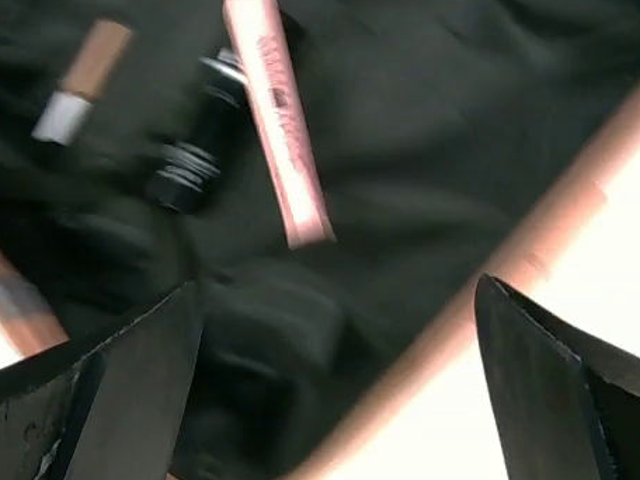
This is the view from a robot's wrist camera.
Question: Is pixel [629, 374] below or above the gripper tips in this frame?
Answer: below

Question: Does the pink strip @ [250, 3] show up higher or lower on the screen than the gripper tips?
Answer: higher

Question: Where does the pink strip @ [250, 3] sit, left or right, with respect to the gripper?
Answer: left

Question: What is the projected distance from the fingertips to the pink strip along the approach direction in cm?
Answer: 16.5

